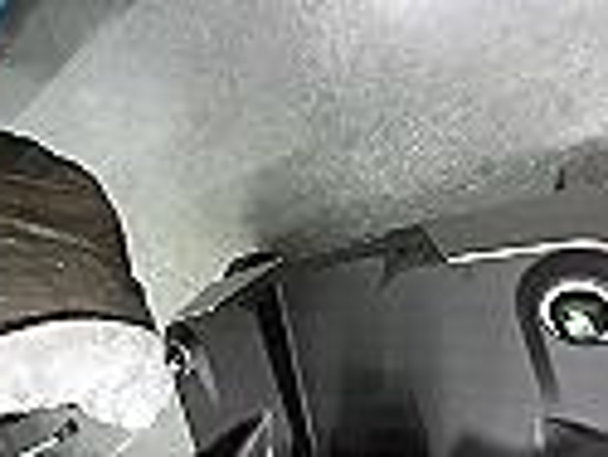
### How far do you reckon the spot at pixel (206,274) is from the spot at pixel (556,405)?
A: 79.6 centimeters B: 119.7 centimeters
A

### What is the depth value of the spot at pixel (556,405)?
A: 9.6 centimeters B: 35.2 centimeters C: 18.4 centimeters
B

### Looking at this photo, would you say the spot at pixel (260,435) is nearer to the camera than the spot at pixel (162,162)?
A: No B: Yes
B

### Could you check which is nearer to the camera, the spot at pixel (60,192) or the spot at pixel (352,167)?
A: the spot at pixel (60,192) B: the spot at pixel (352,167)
A

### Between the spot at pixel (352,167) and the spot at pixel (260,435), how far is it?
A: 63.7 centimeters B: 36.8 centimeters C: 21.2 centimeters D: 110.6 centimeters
A

